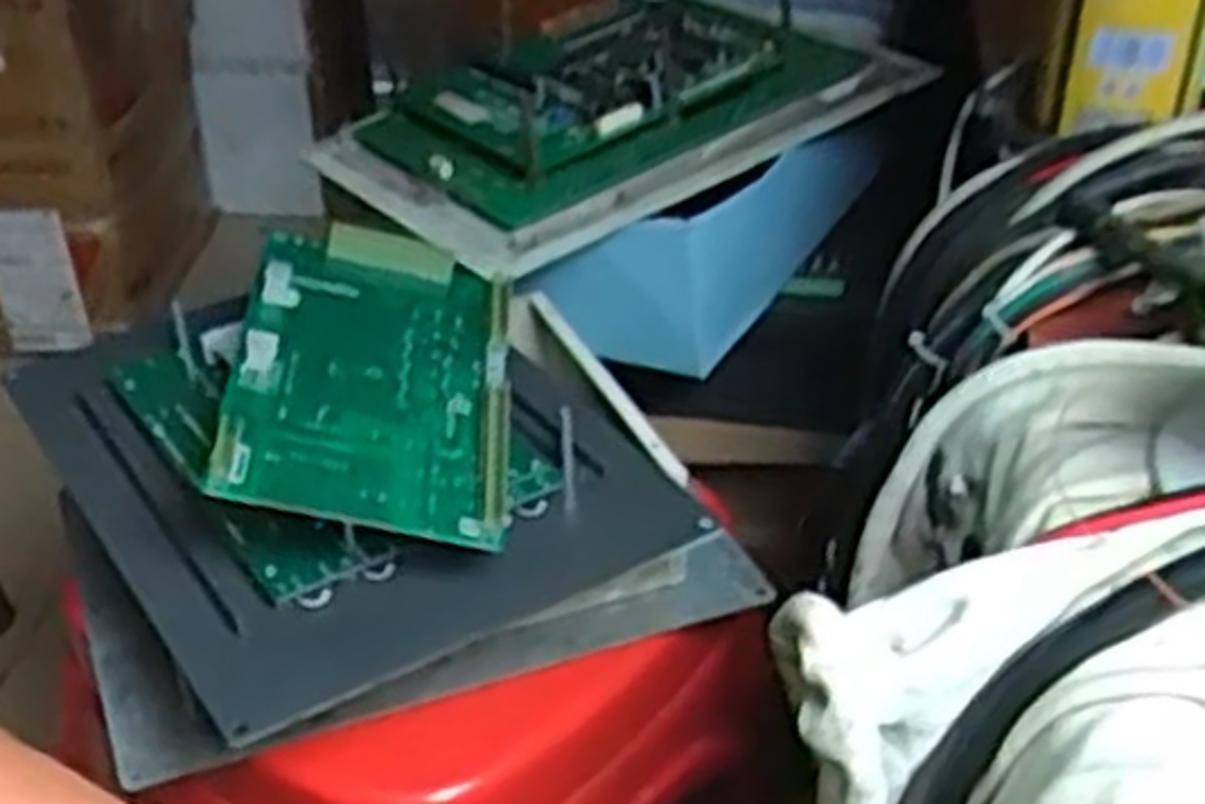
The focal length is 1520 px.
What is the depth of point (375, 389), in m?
0.656
